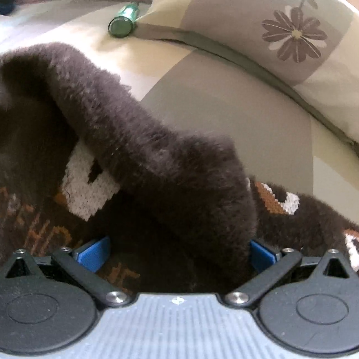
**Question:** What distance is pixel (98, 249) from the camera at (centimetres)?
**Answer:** approximately 10.2 centimetres

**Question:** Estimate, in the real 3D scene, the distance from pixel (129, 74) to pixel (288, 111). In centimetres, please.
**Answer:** approximately 25.3 centimetres

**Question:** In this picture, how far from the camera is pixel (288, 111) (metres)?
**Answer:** approximately 0.294 metres

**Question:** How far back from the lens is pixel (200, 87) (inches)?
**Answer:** approximately 10.3 inches

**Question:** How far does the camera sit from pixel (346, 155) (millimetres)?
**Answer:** approximately 291 millimetres

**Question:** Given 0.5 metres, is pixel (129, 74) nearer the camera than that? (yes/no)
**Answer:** yes

